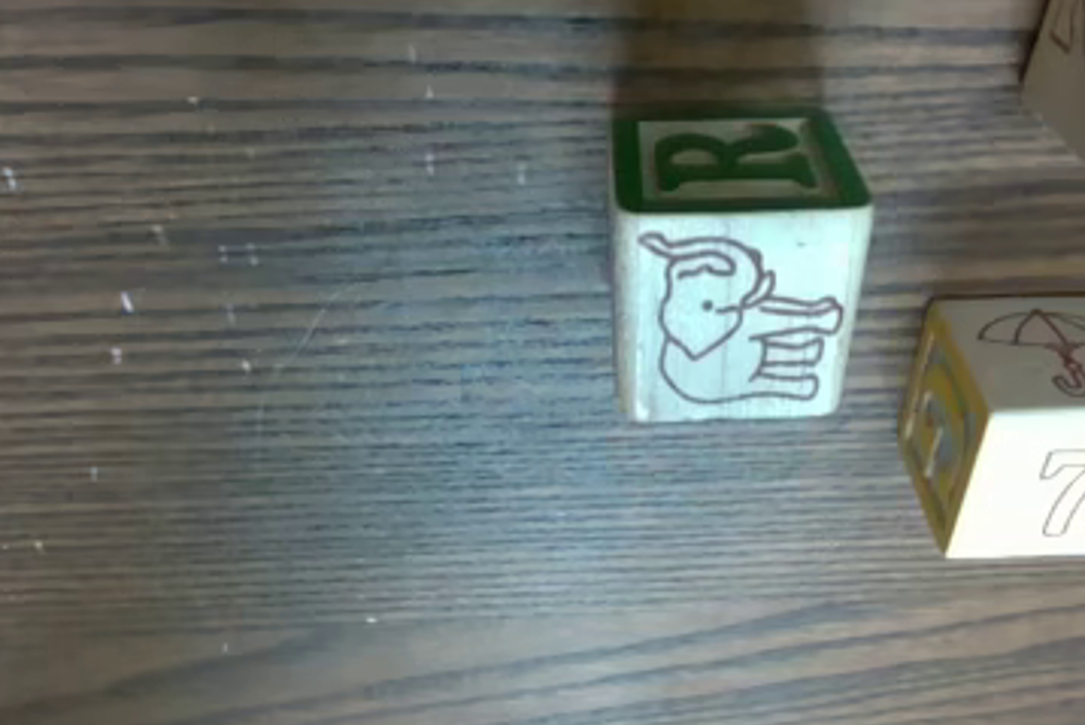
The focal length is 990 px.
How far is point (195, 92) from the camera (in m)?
0.13
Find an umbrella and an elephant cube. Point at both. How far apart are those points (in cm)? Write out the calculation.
Umbrella: pixel (1025, 332), depth ≈ 14.6 cm
Elephant cube: pixel (744, 210), depth ≈ 11.2 cm
Offset across the image ≈ 4.7 cm
Depth offset = 14.6 - 11.2 = 3.4 cm
Straight-line distance = sqrt(offset across the image^2 + depth offset^2) = sqrt(4.7^2 + 3.4^2) = 5.8 cm
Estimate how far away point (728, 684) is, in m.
0.22
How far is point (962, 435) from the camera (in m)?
0.14
